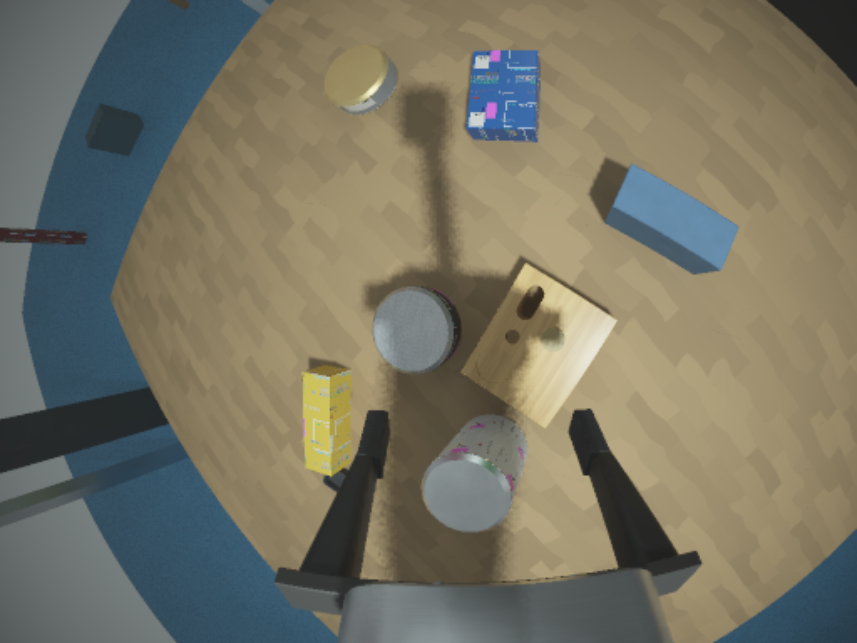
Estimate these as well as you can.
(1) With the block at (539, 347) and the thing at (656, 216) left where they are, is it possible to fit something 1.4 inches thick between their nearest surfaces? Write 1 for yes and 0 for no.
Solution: 1
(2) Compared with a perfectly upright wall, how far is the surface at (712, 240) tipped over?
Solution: 90 degrees.
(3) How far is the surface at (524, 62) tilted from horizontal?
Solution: 0 degrees.
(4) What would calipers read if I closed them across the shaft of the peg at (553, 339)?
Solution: 0.8 inches.
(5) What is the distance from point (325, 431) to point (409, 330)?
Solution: 5.8 inches.
